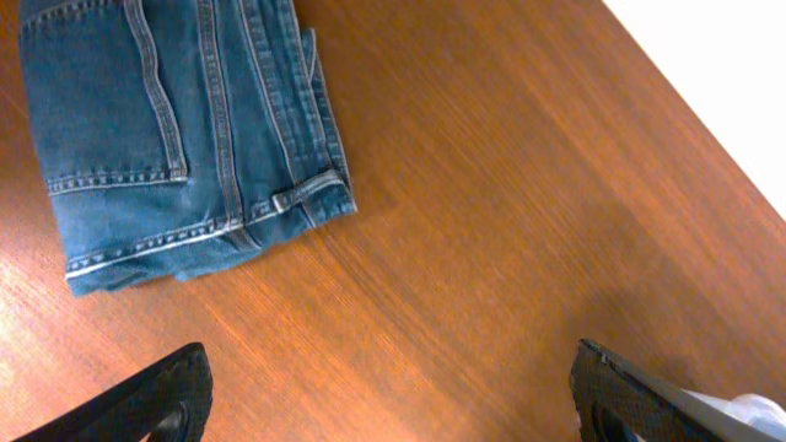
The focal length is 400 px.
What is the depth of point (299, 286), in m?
0.36
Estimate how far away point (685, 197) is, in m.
0.45
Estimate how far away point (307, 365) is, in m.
0.35
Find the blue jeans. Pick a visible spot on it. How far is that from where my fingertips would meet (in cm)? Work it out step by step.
Where the fingertips would meet: at (391, 363), depth: about 9.5 cm
Blue jeans: at (187, 139), depth: about 29.6 cm
Forward = object depth - fingertip depth = 29.6 - 9.5 = 20.1 cm
Right of the fingertips: about -15.4 cm
Down from the fingertips: about -9.6 cm
Distance = sqrt(forward^2 + right^2 + down^2) = sqrt(20.1^2 + (-15.4)^2 + (-9.6)^2) = 27.1 cm
